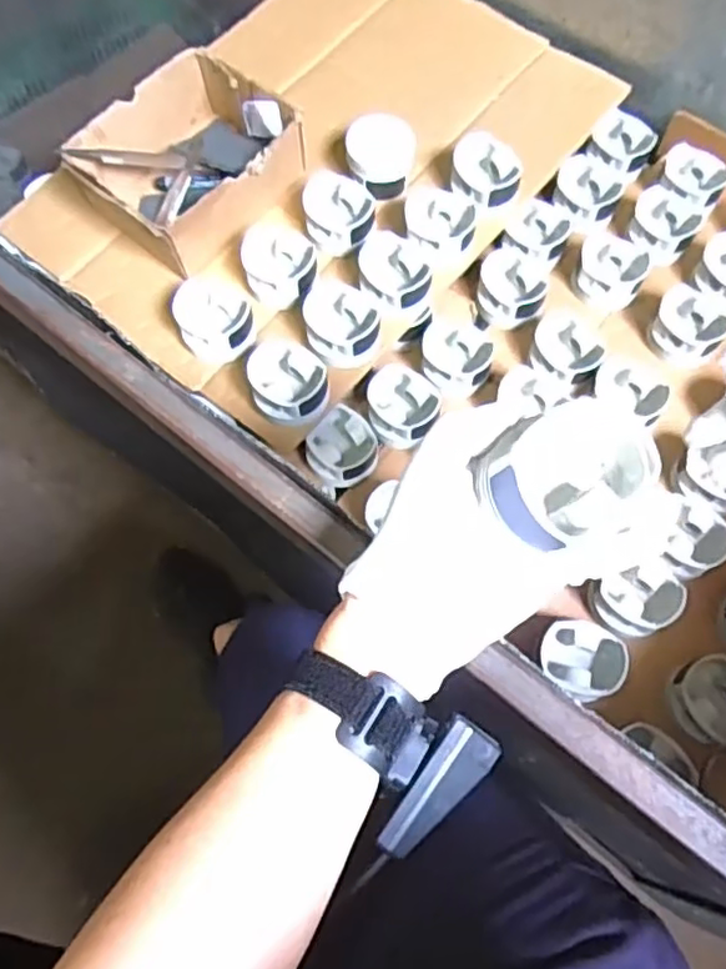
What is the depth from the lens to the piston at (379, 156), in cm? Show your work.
Opposite edges: (379, 113), (379, 200)
Actual size across the line of sight ≈ 9.8 cm
Size in the image = 200 - 113 = 87 px
Focal length ≈ 740 px
Depth = focal length × actual size / size in the image = 740 × 9.8 / 87 = 83.4 cm
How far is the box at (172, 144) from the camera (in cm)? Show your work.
Opposite edges: (125, 233), (276, 96)
Actual size across the line of sight ≈ 22.5 cm
Size in the image = √((276 - 125)² + (233 - 96)²) = 204 px
Depth = focal length × actual size / size in the image = 740 × 22.5 / 204 = 81.6 cm
